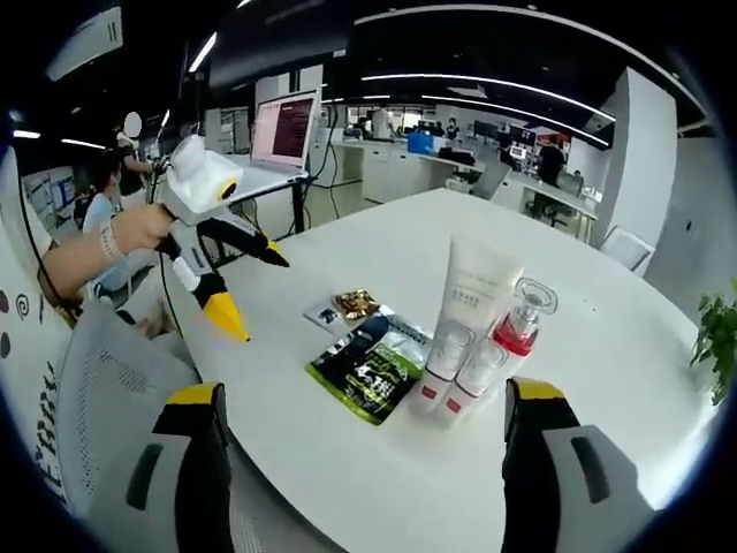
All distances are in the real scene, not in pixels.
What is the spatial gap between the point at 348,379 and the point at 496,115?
19.254 feet

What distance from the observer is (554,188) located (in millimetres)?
2275

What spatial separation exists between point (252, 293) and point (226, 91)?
28.44 inches

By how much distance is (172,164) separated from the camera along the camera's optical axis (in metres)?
0.155

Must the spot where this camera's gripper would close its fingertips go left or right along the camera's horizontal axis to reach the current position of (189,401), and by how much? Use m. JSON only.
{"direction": "left", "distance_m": 0.087}

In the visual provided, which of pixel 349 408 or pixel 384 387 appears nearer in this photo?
pixel 349 408

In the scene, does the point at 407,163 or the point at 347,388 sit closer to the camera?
the point at 347,388

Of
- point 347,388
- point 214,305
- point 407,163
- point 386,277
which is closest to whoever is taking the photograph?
point 214,305

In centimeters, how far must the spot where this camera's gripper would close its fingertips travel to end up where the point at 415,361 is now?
18.3

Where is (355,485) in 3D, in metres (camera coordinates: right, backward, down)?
(-0.010, -0.166, 0.196)

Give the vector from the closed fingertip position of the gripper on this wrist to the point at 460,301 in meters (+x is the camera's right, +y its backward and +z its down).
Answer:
(0.065, -0.058, -0.036)

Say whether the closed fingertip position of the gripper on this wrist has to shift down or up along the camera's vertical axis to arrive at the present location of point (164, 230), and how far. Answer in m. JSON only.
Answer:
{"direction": "up", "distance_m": 0.103}

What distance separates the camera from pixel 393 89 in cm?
429.5

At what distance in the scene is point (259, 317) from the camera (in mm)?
348

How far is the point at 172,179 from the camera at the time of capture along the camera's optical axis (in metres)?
0.165

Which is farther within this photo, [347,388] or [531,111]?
[531,111]

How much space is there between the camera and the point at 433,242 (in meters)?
0.590

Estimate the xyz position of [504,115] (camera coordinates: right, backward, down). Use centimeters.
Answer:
(301.1, -375.9, -348.3)

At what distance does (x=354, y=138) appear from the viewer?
11.462 ft

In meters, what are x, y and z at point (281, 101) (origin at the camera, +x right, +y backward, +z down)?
(-0.253, -0.561, -0.526)

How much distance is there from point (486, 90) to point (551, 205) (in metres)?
3.363

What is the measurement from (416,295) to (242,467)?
0.362 metres

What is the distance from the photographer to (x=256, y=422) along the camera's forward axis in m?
0.212

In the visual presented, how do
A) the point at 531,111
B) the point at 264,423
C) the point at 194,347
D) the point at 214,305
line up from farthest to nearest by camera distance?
the point at 531,111 → the point at 194,347 → the point at 264,423 → the point at 214,305

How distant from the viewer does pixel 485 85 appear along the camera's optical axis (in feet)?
11.784

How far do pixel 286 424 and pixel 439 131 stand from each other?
5.944 meters

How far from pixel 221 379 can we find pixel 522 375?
0.401 m
